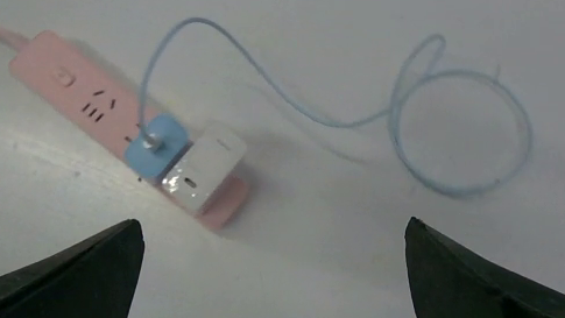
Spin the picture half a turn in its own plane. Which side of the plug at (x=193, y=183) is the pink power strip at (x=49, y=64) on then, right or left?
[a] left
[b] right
b

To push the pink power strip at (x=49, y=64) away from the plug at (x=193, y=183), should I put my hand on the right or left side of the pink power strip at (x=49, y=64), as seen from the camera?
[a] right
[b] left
a

